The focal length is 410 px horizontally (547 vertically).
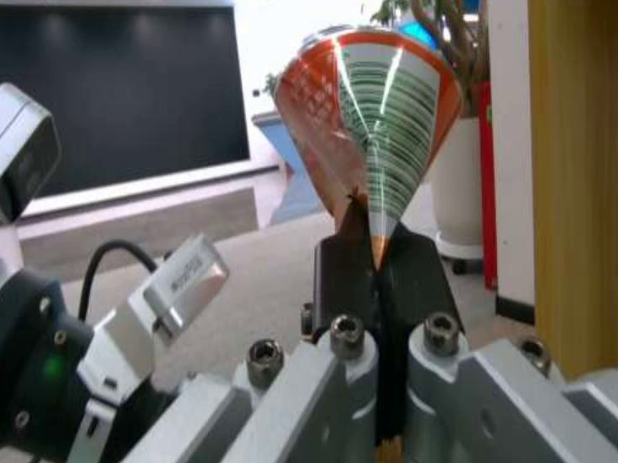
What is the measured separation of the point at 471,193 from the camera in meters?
1.453

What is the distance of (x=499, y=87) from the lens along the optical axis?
1.115 m

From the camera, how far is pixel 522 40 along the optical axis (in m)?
1.042

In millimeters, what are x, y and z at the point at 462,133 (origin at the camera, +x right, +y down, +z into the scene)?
(551, -265, 1422)

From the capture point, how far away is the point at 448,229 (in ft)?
5.020

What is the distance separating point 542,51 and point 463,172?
1096 millimetres

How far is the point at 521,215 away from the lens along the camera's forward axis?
1118 millimetres

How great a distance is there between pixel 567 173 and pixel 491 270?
3.253ft

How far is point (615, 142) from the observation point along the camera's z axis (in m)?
0.474

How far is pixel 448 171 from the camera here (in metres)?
1.484

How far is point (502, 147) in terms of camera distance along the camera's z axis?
1.144m

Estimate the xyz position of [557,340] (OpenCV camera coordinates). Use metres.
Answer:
(0.287, 0.095, 0.449)

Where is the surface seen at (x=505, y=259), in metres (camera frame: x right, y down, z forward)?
(0.589, 0.063, 1.176)

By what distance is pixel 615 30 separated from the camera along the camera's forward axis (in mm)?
456
